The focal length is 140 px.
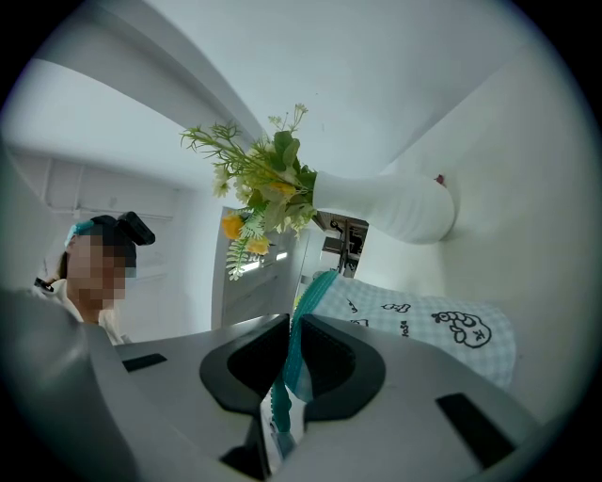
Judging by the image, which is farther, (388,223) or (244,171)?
(388,223)

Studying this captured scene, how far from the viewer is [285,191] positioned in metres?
0.172

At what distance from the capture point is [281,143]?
0.145m

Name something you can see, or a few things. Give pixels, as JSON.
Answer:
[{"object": "pale checked pencil pouch", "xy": [423, 321]}]

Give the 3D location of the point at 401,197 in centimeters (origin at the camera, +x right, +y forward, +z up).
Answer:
(12.7, 14.7, 5.8)

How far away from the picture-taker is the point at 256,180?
154mm

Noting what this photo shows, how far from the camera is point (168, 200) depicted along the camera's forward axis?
5.167 ft

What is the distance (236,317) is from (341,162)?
4538 mm

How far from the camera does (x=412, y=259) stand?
0.766 ft

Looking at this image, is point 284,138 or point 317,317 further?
point 284,138

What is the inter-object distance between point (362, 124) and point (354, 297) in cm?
59.4

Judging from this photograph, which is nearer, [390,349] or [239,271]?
[390,349]

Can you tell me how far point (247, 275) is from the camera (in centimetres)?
400.5

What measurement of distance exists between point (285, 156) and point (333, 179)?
72 mm

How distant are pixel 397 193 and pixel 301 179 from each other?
0.125 meters

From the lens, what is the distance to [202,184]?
1.201m

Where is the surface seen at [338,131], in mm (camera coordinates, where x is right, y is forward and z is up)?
(168, 482, 466)

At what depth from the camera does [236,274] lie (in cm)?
14.7
